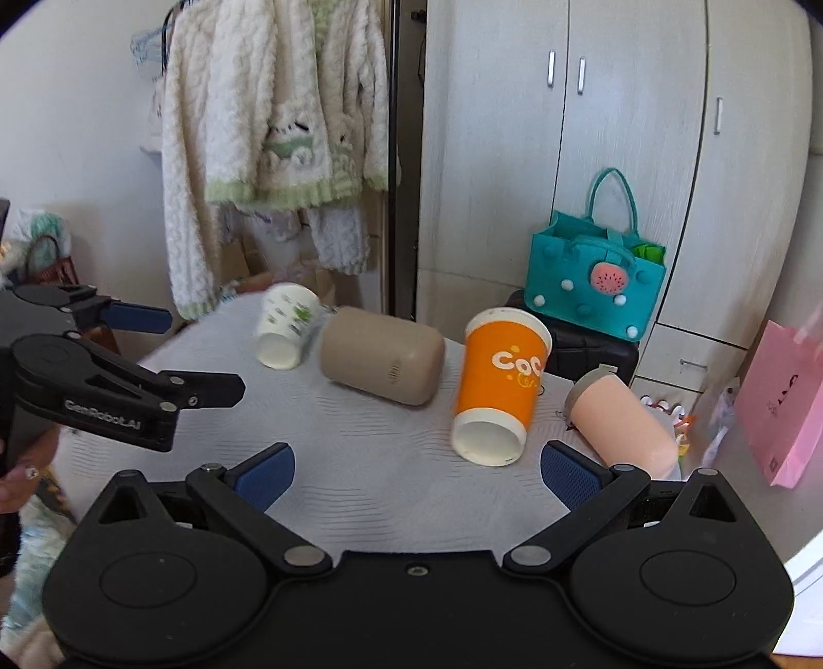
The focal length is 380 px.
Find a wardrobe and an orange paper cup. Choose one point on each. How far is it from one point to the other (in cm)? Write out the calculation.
Wardrobe: at (693, 96), depth ~ 54.6 cm
Orange paper cup: at (507, 342), depth ~ 32.9 cm
Difference in the image plane ~ 82.5 cm
Depth difference = 54.6 - 32.9 = 21.7 cm
Distance = sqrt(difference in the image plane**2 + depth difference**2) = sqrt(82.5**2 + 21.7**2) = 85.3 cm
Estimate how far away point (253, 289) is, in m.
1.127
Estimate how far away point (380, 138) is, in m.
0.845
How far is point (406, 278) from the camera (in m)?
1.419
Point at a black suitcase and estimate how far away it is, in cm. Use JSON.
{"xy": [578, 349], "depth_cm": 79.1}
